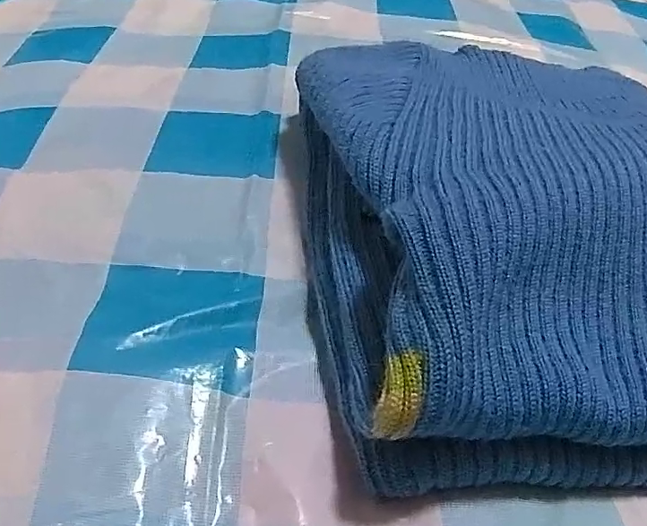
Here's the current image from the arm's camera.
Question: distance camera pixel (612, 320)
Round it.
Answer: It's about 18 centimeters away.

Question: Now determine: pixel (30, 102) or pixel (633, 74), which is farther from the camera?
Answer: The farther one is pixel (633, 74).

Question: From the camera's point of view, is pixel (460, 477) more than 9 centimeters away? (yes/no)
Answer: Yes.

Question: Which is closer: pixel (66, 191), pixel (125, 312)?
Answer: Pixel (125, 312) is nearer.

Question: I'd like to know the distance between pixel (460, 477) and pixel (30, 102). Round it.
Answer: 27 centimeters

